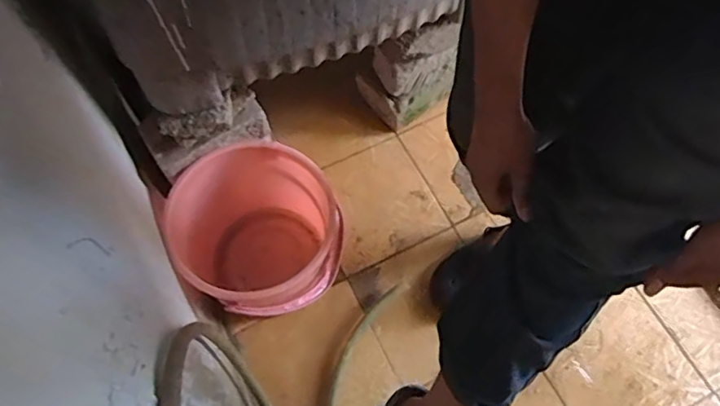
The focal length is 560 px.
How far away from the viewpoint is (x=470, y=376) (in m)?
0.669

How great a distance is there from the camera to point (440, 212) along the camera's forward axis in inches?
45.45

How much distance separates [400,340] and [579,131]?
25.22 inches

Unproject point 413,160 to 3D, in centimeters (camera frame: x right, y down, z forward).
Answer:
(11.6, -9.3, 121.0)

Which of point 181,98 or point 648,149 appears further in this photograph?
point 181,98

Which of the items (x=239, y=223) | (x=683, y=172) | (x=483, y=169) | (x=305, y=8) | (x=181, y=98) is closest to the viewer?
(x=683, y=172)

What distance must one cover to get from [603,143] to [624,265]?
4.37 inches

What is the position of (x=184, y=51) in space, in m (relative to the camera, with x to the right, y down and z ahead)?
(-0.238, -0.205, 0.755)

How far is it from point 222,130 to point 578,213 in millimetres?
592

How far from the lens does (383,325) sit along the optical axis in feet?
3.411

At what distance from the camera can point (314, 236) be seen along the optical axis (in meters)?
1.131

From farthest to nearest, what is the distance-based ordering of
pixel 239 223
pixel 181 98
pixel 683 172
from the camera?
pixel 239 223
pixel 181 98
pixel 683 172

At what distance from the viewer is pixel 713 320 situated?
3.462 ft

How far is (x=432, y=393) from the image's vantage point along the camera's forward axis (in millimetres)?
768

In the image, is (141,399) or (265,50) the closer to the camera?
(141,399)

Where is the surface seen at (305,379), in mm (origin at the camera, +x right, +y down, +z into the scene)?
(-102, 326, 1028)

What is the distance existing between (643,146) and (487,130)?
0.469ft

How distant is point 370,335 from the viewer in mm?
1034

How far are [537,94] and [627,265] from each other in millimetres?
172

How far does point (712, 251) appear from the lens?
48.5 centimetres

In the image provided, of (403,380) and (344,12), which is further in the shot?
(403,380)

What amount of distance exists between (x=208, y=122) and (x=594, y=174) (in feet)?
1.994

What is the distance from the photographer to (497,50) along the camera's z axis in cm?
49.2
